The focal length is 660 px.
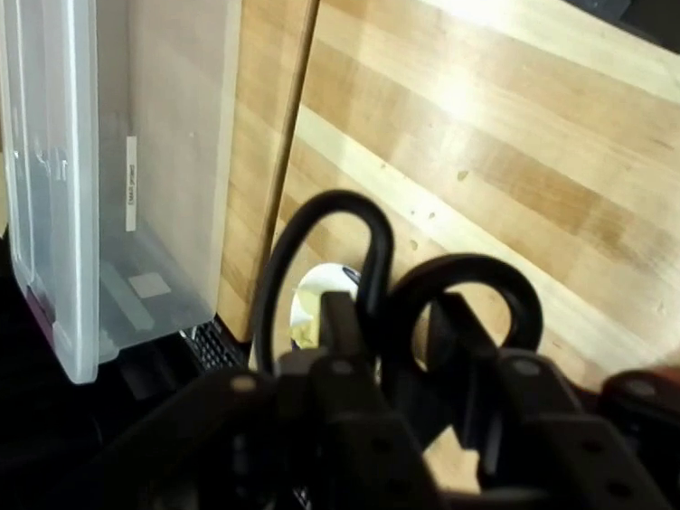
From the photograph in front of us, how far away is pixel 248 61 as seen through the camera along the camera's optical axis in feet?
1.944

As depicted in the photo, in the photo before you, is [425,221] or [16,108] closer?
[425,221]

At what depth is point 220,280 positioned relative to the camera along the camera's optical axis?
708mm

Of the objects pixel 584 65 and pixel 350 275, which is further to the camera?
pixel 350 275

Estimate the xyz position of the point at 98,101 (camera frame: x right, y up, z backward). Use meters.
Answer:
(-0.196, 0.125, -0.525)

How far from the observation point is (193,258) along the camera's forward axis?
68.4 cm

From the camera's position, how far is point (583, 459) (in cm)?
9.7

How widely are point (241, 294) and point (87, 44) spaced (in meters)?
0.283

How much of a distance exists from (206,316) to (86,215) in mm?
217

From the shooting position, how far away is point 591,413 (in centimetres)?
12.2

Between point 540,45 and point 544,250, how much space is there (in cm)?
11.0

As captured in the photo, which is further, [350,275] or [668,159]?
[350,275]

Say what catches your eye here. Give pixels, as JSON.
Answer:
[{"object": "clear bin", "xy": [174, 123]}]

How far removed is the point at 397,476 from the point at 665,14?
24.3 centimetres

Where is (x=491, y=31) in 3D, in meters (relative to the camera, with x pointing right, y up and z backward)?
(0.084, 0.126, -0.386)

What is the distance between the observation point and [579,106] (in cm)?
35.1

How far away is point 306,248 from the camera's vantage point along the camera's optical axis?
0.564 metres

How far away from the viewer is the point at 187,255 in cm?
67.8
